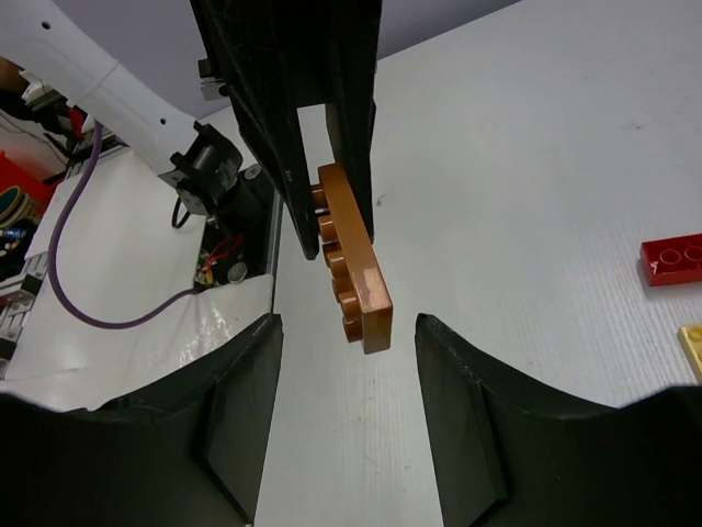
<question>With 20 centimetres more along my pointing direction, would I still be short of the red lego at (671, 260)? Yes or no?</question>
<answer>No</answer>
<question>How big is the gap between the gripper tips and the yellow brick at (691, 334)? Answer in a sentence.</question>
<answer>I'd put it at 29.6 centimetres.</answer>
<question>left or right for the red lego at (671, 260)
Answer in a sentence.</question>
<answer>The answer is right.</answer>
